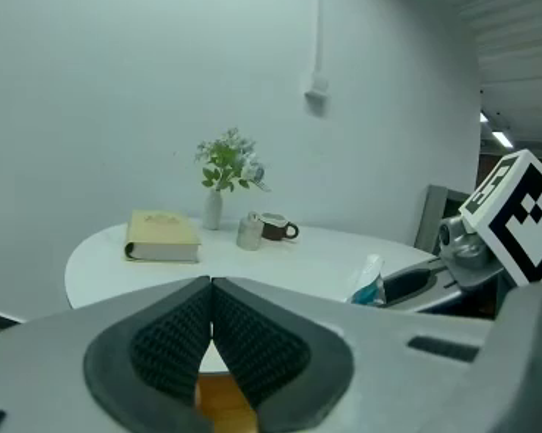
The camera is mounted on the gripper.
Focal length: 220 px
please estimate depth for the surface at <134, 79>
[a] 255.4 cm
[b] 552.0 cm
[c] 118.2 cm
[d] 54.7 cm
d
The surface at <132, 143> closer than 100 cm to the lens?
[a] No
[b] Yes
b
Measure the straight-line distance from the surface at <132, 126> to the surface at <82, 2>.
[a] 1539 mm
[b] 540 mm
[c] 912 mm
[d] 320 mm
b
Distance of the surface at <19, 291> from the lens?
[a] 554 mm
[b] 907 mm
a
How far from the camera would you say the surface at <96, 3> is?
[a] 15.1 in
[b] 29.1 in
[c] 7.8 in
a
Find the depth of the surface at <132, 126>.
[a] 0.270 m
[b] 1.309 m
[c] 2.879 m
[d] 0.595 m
d
